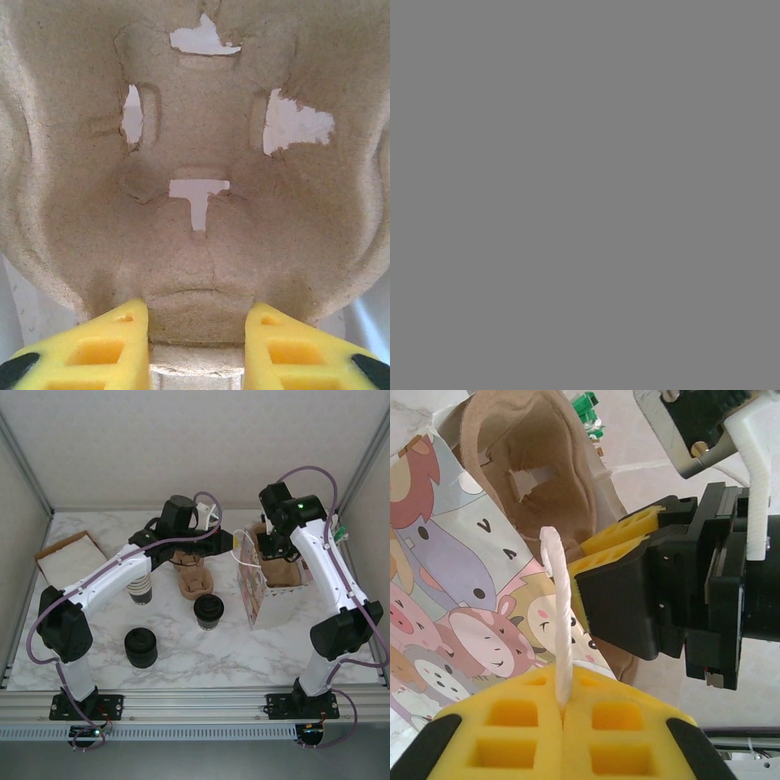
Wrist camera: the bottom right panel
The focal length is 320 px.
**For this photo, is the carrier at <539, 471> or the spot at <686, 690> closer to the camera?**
the carrier at <539, 471>

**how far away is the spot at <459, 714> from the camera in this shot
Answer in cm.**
6.3cm

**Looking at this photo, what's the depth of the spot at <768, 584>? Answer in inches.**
5.0in

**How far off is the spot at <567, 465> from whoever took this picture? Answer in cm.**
20.0cm

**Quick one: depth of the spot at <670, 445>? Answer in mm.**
116mm

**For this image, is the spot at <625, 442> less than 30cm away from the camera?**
no

